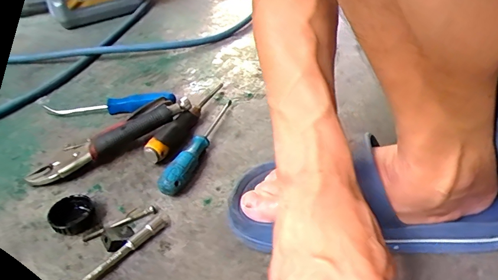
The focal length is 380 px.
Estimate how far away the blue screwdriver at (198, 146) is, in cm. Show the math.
Edge pixels: (231, 102), (157, 183)
True size parallel to the image plane ≈ 14.3 cm
Apparent size = √((231 − 157)² + (183 − 102)²) = 110 px
Distance = focal length × true size / apparent size = 380 × 14.3 / 110 = 49.4 cm
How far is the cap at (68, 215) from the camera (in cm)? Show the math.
Edge pixels: (47, 214), (95, 214)
True size parallel to the image plane ≈ 5.1 cm
Apparent size = 95 − 47 = 48 px
Distance = focal length × true size / apparent size = 380 × 5.1 / 48 = 40.4 cm
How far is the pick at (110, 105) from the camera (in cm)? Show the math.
Edge pixels: (48, 112), (176, 97)
True size parallel to the image plane ≈ 19.5 cm
Apparent size = √((176 − 48)² + (112 − 97)²) = 129 px
Distance = focal length × true size / apparent size = 380 × 19.5 / 129 = 57.4 cm
